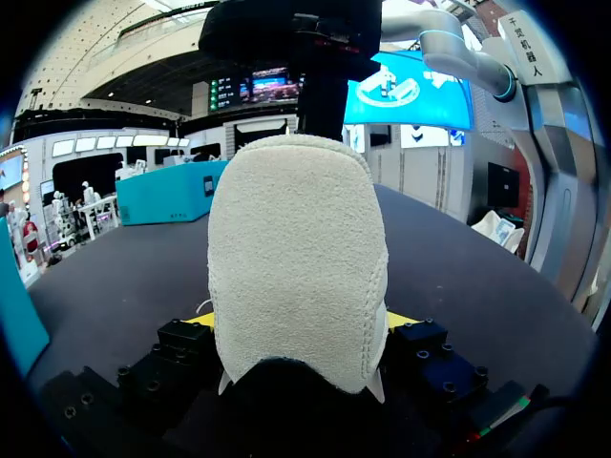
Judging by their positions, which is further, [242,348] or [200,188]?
[200,188]

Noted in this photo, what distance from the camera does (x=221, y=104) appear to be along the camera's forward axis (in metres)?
4.925

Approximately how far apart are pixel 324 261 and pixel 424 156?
4.459 metres

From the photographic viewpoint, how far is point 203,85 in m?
4.604

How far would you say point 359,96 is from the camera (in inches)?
49.85

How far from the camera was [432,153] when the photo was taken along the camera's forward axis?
123.22 inches

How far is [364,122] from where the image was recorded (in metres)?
1.314

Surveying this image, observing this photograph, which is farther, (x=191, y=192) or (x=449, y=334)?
(x=191, y=192)

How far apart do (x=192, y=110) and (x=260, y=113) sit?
2.308 meters

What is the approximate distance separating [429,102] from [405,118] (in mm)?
240

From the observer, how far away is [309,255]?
52mm

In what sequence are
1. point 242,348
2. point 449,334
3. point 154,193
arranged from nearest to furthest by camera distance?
point 242,348 < point 449,334 < point 154,193

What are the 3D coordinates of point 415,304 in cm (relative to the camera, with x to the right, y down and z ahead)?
(10.2, 6.5, 15.6)

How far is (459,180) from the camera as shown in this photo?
1.571 metres

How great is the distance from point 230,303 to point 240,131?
6864mm

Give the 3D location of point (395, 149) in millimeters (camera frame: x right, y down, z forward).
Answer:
(2230, -2048, 4234)

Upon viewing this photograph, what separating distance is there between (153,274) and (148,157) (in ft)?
21.707

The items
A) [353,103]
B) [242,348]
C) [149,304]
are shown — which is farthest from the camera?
[353,103]

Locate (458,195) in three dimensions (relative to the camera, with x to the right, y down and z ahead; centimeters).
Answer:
(159.8, -39.9, 160.7)

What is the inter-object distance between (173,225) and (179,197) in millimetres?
67

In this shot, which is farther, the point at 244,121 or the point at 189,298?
the point at 244,121

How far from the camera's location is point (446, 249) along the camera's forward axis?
10.07 inches

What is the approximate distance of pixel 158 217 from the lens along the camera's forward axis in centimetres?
42.6
